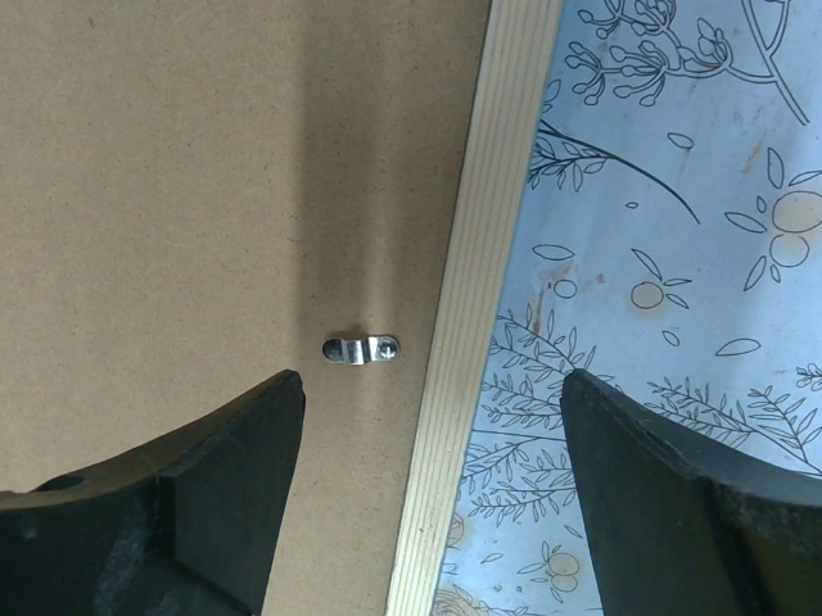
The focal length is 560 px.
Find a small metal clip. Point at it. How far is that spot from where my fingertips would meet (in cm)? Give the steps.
Where the fingertips would meet: at (431, 382), depth: about 14.9 cm
Small metal clip: at (378, 347), depth: about 16.4 cm
Ahead = object depth - fingertip depth = 16.4 - 14.9 = 1.5 cm
Right of the fingertips: about -1.6 cm
Down from the fingertips: about -0.9 cm
Total distance = sqrt(ahead^2 + right^2 + down^2) = sqrt(1.5^2 + (-1.6)^2 + (-0.9)^2) = 2.4 cm
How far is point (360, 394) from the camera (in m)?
0.173
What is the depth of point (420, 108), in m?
0.143
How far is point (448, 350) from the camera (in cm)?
15.6
